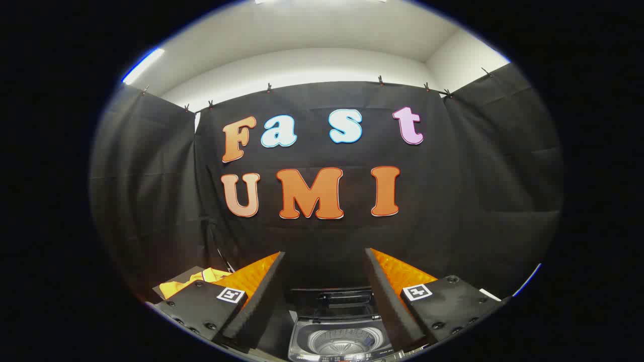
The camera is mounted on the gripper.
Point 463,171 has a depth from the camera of 32.9 inches.
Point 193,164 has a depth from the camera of 34.5 inches.
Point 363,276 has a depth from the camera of 34.8 inches.
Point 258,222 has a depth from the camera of 36.3 inches.
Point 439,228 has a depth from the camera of 32.8 inches.
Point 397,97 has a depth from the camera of 35.1 inches.
